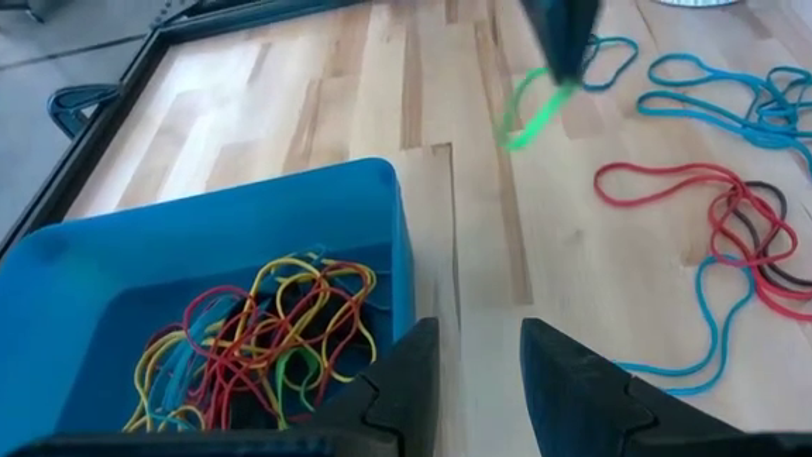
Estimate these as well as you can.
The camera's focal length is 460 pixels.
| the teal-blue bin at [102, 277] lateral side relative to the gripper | left |
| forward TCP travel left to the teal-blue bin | 8 inches |
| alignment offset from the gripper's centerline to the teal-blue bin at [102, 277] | 10 inches to the left; 3 inches down |
